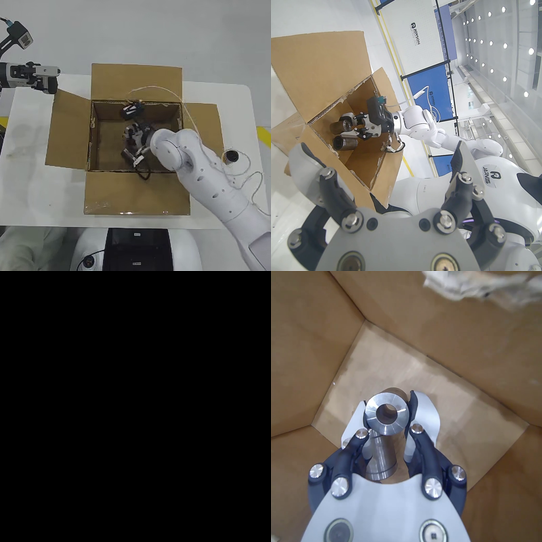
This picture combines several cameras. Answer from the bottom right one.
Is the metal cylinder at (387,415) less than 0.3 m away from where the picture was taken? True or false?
true

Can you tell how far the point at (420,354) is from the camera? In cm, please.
I'd estimate 18.0 cm.

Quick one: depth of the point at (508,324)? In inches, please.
Looks like 2.2 in.

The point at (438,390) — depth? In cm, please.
Its depth is about 18.4 cm.

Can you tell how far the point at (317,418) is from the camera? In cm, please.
It's about 21.2 cm away.

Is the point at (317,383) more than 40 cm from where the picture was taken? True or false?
false

